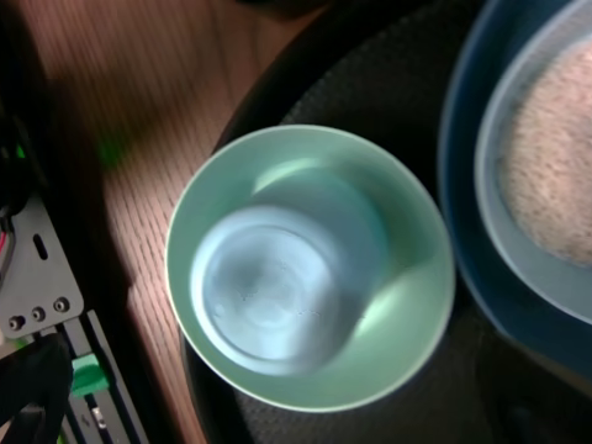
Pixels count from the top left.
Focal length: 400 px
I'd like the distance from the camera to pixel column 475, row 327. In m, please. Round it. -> 0.20 metres
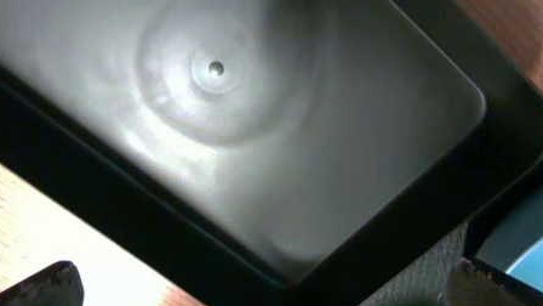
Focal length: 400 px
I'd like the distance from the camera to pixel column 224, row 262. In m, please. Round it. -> 0.24 metres
